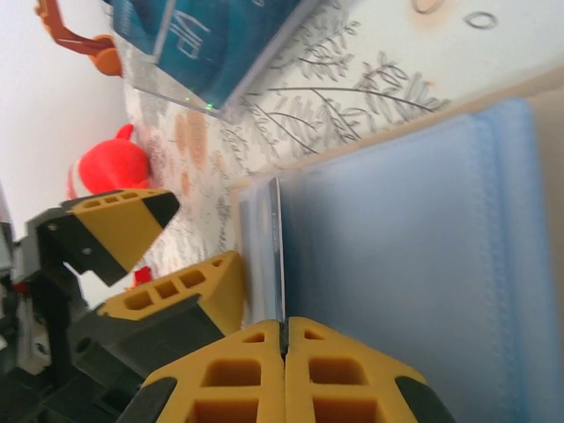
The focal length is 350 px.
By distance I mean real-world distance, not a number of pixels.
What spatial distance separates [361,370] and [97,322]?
10.6 centimetres

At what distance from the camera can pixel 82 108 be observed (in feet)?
1.874

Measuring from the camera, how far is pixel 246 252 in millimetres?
167

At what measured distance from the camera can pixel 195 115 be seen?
0.228 meters

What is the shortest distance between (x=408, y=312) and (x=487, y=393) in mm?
22

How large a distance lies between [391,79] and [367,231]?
0.039 meters

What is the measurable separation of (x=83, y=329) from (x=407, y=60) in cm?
14.0

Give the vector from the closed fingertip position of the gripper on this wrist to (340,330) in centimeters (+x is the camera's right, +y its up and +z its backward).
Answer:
(1.7, -0.3, -1.5)

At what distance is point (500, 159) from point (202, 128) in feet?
0.609

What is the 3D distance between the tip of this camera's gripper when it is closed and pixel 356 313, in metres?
0.022

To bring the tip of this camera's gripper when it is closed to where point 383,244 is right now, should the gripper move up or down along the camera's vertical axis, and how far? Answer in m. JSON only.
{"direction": "up", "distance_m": 0.025}

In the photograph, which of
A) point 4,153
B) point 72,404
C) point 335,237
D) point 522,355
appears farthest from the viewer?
point 4,153

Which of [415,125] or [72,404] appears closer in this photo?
[415,125]

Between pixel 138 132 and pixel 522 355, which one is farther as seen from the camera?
pixel 138 132

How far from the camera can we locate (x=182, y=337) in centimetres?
13.7

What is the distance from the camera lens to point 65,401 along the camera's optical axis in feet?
0.459

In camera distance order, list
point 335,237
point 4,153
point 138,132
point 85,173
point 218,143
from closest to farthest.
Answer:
1. point 335,237
2. point 218,143
3. point 85,173
4. point 138,132
5. point 4,153

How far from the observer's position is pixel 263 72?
138 millimetres

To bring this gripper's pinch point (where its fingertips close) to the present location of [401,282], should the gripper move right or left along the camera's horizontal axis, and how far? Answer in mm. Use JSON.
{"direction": "right", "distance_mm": 28}

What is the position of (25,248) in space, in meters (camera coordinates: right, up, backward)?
(-0.138, -0.020, -0.183)

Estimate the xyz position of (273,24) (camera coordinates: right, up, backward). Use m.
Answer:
(-0.003, 0.058, -0.108)

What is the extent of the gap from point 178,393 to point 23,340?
122mm

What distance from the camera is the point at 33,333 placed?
14.4cm

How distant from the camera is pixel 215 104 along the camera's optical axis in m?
0.159

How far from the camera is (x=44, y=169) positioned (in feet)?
1.867

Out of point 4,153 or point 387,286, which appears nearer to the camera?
point 387,286

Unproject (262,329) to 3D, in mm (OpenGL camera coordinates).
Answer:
(-5, -28, -83)
